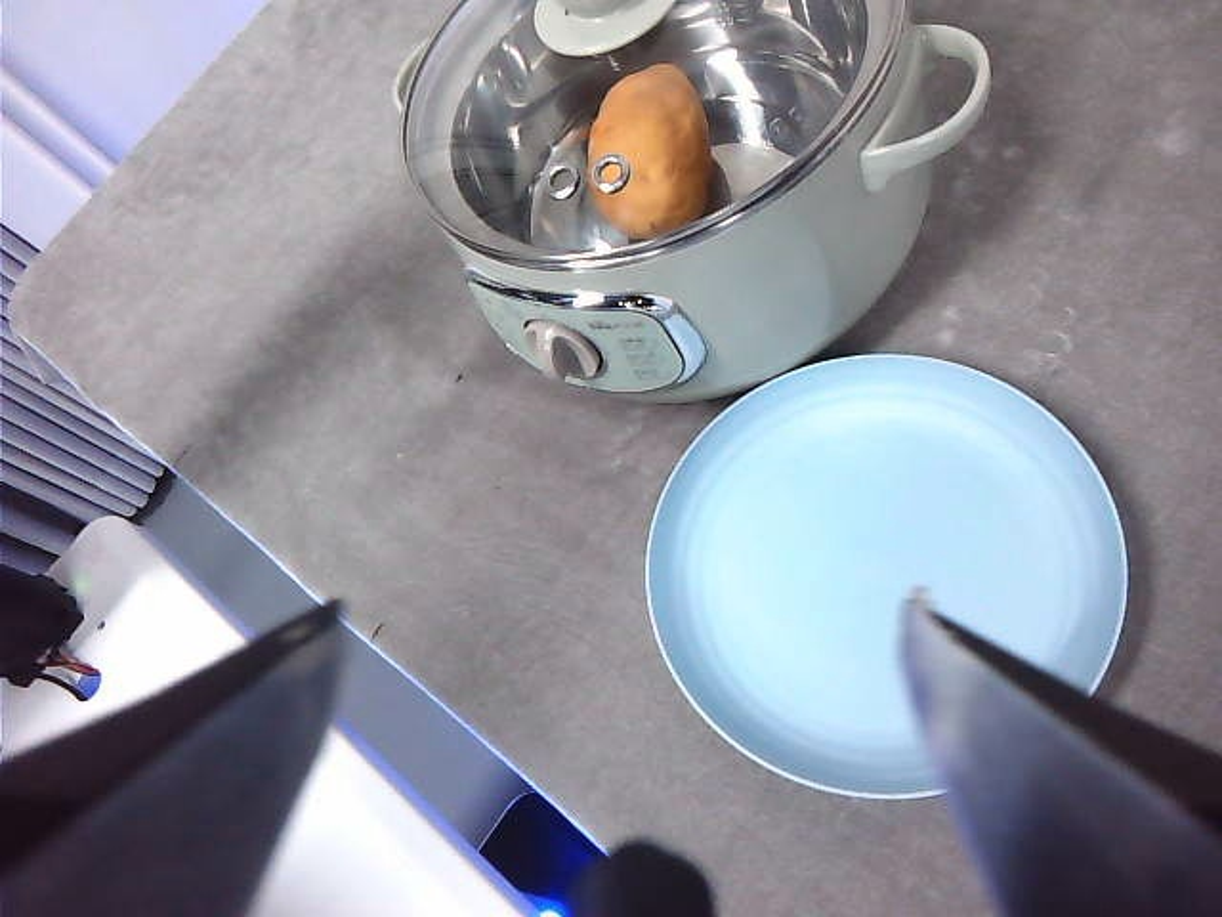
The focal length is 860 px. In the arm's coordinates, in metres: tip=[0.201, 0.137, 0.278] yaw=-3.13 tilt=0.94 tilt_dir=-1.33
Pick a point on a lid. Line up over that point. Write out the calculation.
Lid: at (783, 75)
Going straight down, the gripper lands at: (812, 838)
Error right in the image ≈ 0.032 m, ignoring height (the point only appears left of the landing spot because of the viewpoint)
Error up in the image ≈ 0.371 m
Image right, in the arm's axes = (cos(yaw), sin(yaw)) = (cos(-3.13), sin(-3.13)) = (-1.000, -0.012)
Image up, in the arm's axes = (-sin(yaw), cos(yaw)) = (0.012, -1.000)
Move = error right * image right + error up * image up = 0.032 * (-1.000, -0.012) + 0.371 * (0.012, -1.000) = (-0.028, -0.371) m
New position = tip + move = (0.201, 0.137) + (-0.028, -0.371) = (0.173, -0.234) m
Length of the move = sqrt((-0.028)^2 + (-0.371)^2) = 0.372 m
Lined up before moving (within 0.02 m)? 0.372 >= 0.02, so no
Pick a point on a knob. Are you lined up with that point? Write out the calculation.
Knob: at (566, 354)
Going straight down, the gripper lands at: (812, 838)
Error right in the image ≈ -0.082 m
Error up in the image ≈ 0.199 m
Image right, in the arm's axes = (cos(yaw), sin(yaw)) = (cos(-3.13), sin(-3.13)) = (-1.000, -0.012)
Image up, in the arm's axes = (-sin(yaw), cos(yaw)) = (0.012, -1.000)
Move = error right * image right + error up * image up = -0.082 * (-1.000, -0.012) + 0.199 * (0.012, -1.000) = (0.084, -0.198) m
New position = tip + move = (0.201, 0.137) + (0.084, -0.198) = (0.285, -0.061) m
Length of the move = sqrt(0.084^2 + (-0.198)^2) = 0.215 m
Lined up (within 0.02 m)? 0.215 >= 0.02, so no
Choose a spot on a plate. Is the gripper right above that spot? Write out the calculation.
Plate: at (867, 478)
Going straight down, the gripper lands at: (812, 838)
Error right in the image ≈ 0.045 m
Error up in the image ≈ 0.153 m
Image right, in the arm's axes = (cos(yaw), sin(yaw)) = (cos(-3.13), sin(-3.13)) = (-1.000, -0.012)
Image up, in the arm's axes = (-sin(yaw), cos(yaw)) = (0.012, -1.000)
Move = error right * image right + error up * image up = 0.045 * (-1.000, -0.012) + 0.153 * (0.012, -1.000) = (-0.043, -0.154) m
New position = tip + move = (0.201, 0.137) + (-0.043, -0.154) = (0.158, -0.017) m
Length of the move = sqrt((-0.043)^2 + (-0.154)^2) = 0.160 m
Lined up (within 0.02 m)? 0.160 >= 0.02, so no
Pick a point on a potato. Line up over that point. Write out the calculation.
Potato: at (652, 123)
Going straight down, the gripper lands at: (812, 838)
Error right in the image ≈ -0.031 m
Error up in the image ≈ 0.305 m
Image right, in the arm's axes = (cos(yaw), sin(yaw)) = (cos(-3.13), sin(-3.13)) = (-1.000, -0.012)
Image up, in the arm's axes = (-sin(yaw), cos(yaw)) = (0.012, -1.000)
Move = error right * image right + error up * image up = -0.031 * (-1.000, -0.012) + 0.305 * (0.012, -1.000) = (0.035, -0.305) m
New position = tip + move = (0.201, 0.137) + (0.035, -0.305) = (0.236, -0.168) m
Length of the move = sqrt(0.035^2 + (-0.305)^2) = 0.307 m
Lined up before moving (within 0.02 m)? 0.307 >= 0.02, so no
